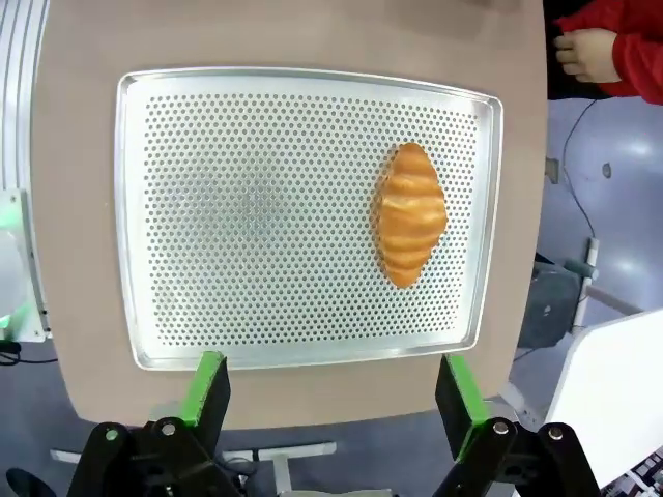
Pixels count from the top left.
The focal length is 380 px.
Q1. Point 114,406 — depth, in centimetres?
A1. It's 38.1cm away.

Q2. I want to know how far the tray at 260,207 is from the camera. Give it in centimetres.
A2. The depth is 36.1cm.

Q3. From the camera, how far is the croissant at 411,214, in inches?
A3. It's roughly 13.6in from the lens.

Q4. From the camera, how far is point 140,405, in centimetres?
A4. Around 38.7cm.

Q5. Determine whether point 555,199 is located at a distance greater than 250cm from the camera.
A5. no

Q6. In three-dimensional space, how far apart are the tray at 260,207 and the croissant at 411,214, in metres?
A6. About 0.145m apart.

